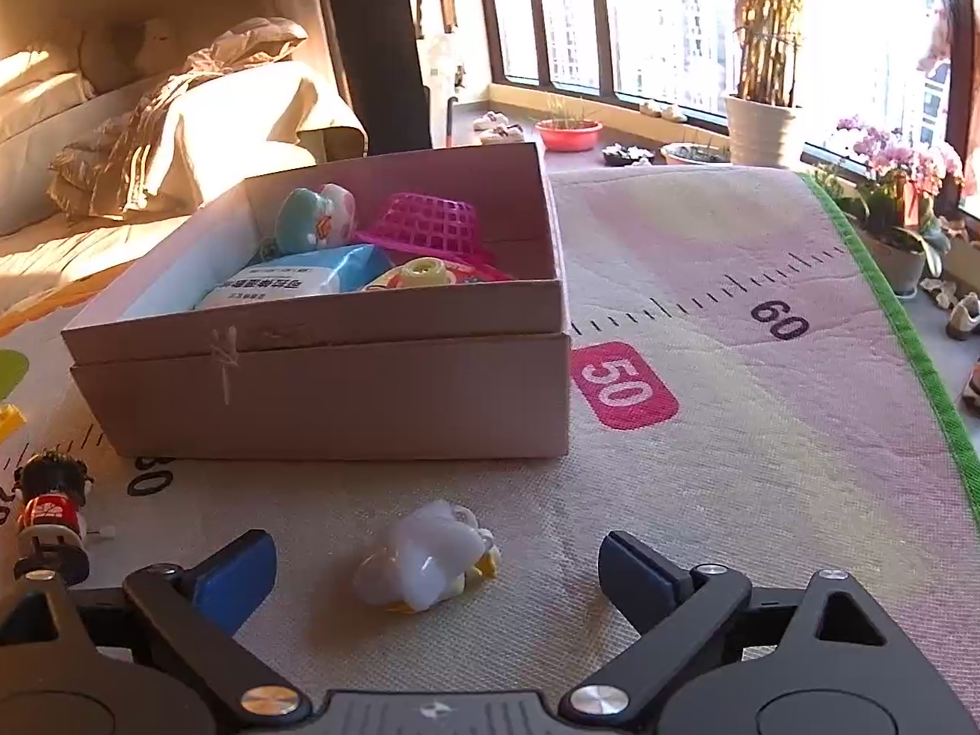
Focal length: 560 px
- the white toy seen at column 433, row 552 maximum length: 4.1 cm.
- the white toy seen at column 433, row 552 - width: 2.6 cm.
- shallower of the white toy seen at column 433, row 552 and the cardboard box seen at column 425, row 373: The white toy.
